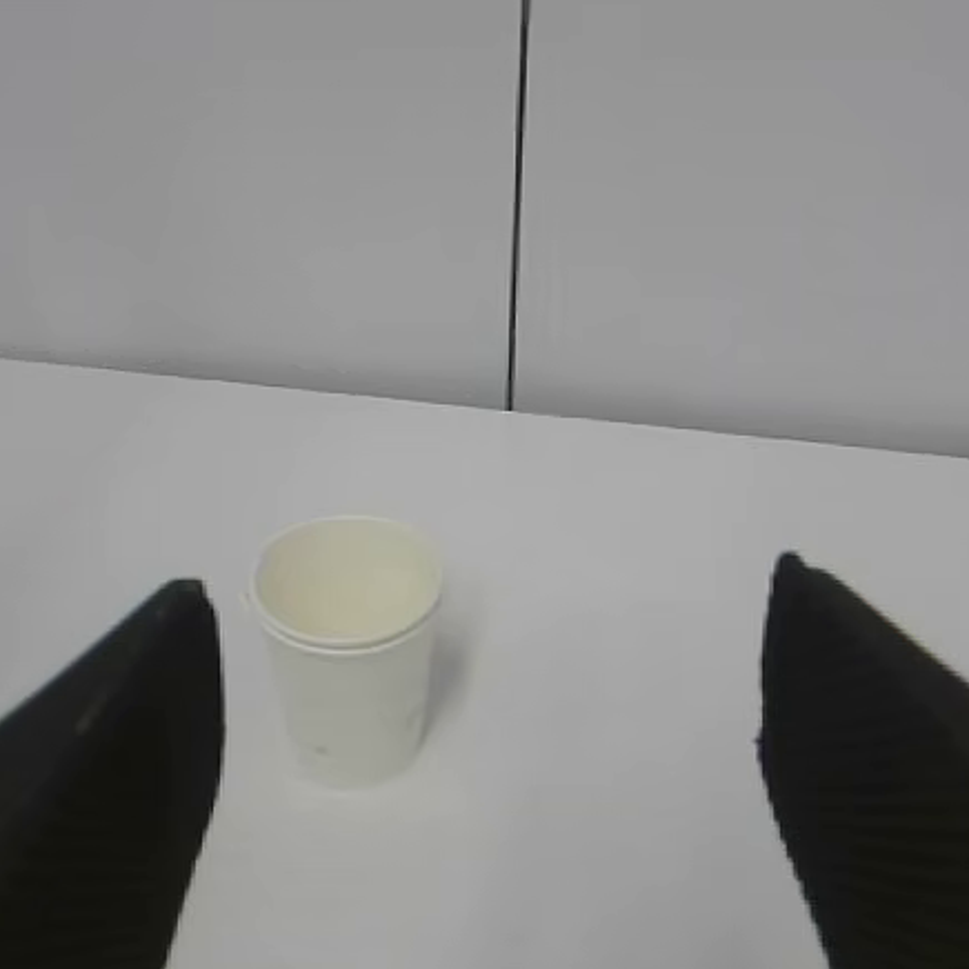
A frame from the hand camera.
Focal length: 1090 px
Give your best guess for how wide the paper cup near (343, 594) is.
6 cm.
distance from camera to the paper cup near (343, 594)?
45 cm.
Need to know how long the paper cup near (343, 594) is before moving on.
10 cm.
